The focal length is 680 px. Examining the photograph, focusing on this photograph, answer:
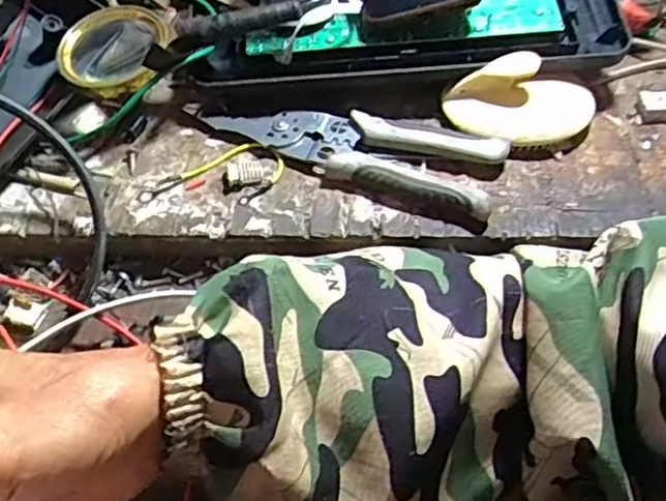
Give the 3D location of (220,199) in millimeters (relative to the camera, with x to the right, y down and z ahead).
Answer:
(-68, -31, 412)

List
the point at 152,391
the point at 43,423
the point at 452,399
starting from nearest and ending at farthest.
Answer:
the point at 43,423 < the point at 152,391 < the point at 452,399

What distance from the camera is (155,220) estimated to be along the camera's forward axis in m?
0.403

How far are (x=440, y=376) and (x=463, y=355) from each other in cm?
1.6

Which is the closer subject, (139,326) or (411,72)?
(139,326)

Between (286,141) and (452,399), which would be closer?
(452,399)

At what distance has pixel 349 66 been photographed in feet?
1.452

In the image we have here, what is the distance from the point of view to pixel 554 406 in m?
0.324

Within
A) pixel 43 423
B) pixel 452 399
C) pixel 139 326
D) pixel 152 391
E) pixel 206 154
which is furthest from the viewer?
pixel 206 154

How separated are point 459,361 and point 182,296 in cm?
16.8

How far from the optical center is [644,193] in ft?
1.358

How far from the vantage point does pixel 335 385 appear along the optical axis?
0.294 metres

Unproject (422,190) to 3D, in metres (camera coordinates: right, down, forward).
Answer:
(0.053, -0.035, 0.399)

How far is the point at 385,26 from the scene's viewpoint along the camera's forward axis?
45.2 cm

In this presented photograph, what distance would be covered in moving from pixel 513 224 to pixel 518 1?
0.563ft

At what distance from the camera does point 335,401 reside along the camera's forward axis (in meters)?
0.294

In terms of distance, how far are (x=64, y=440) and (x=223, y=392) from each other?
2.40 inches

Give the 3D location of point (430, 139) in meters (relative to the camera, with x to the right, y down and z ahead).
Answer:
(0.061, -0.069, 0.422)

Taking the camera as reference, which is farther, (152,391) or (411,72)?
(411,72)

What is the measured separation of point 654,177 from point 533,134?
7.8cm

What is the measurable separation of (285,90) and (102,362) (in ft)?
0.783

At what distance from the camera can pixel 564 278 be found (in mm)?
333

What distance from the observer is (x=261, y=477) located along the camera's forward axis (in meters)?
0.274
